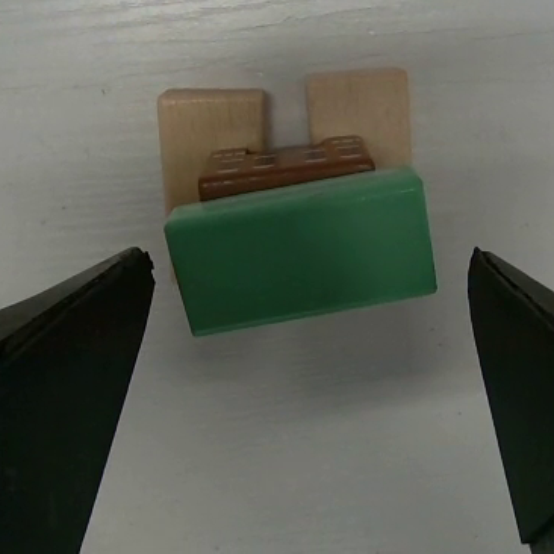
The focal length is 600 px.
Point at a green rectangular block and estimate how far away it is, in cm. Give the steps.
Position in the image: (332, 244)
Edges: (175, 273), (427, 228)
Apparent size = √((427 - 175)² + (273 - 228)²) = 256 px
Physical size ≈ 5.9 cm
Distance from the camera = focal length × physical size / apparent size = 600 × 5.9 / 256 = 13.8 cm
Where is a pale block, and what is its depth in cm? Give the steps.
Position in the image: (362, 103)
Edges: (309, 122), (409, 117)
Apparent size = √((409 - 309)² + (122 - 117)²) = 100 px
Physical size ≈ 2.9 cm
Distance from the camera = focal length × physical size / apparent size = 600 × 2.9 / 100 = 17.4 cm
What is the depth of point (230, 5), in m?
0.175
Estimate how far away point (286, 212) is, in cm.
13.3
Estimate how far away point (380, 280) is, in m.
0.139
